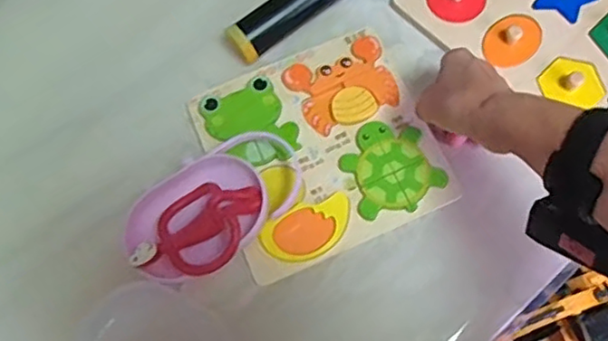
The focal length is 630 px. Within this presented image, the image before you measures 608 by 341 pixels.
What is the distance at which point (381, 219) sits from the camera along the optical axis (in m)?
0.492

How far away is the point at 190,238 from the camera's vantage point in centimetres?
47.3

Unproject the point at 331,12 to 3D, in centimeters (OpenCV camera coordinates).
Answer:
(2.6, -14.3, 56.5)

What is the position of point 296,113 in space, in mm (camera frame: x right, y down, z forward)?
(-5, -48, 528)

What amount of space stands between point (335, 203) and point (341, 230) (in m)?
0.022

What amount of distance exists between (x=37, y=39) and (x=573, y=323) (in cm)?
63.9

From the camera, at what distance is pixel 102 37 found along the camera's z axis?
1.953 ft

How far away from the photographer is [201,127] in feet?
1.755

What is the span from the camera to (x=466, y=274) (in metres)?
0.482

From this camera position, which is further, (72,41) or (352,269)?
(72,41)

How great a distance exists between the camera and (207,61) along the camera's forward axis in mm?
570

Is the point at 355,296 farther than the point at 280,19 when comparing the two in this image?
No

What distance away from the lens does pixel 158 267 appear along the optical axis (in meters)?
0.473

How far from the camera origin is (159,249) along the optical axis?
0.473m

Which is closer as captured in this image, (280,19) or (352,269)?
(352,269)

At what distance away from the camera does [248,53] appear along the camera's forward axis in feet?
1.760

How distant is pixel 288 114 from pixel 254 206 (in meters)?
0.093

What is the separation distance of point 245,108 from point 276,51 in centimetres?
6.4

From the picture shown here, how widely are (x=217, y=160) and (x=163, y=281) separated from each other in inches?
3.87

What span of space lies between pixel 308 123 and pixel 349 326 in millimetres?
169

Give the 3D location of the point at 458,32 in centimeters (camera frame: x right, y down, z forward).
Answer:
(13.6, -12.2, 53.6)
